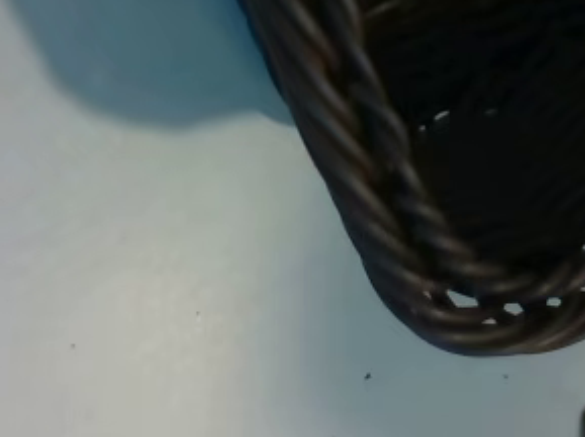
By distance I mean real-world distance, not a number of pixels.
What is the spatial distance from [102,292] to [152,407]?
3.2 centimetres

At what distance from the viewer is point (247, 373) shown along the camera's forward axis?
26.3 cm

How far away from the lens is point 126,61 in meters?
0.232

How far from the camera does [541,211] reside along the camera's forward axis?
0.657 feet

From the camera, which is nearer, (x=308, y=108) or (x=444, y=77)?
(x=308, y=108)

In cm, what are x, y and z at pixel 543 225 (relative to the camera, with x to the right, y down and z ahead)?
(4.7, 0.1, 19.5)

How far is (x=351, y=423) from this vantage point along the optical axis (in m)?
0.279

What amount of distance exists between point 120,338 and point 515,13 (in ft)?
0.395

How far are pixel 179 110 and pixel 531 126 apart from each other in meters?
0.080

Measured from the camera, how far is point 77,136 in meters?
0.232

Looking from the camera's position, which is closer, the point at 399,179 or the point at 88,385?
the point at 399,179

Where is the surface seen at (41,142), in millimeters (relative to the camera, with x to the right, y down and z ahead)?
(-53, -16, 229)

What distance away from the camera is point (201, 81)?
0.788 feet

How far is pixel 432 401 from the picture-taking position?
0.942 ft

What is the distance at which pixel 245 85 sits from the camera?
245 mm

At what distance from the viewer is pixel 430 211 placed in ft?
0.560

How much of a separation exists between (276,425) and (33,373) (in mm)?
62

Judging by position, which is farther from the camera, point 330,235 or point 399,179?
point 330,235

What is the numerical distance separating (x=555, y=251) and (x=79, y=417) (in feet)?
0.390

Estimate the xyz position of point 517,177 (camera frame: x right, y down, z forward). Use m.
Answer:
(0.047, -0.008, 0.214)

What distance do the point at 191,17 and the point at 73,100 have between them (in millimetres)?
31
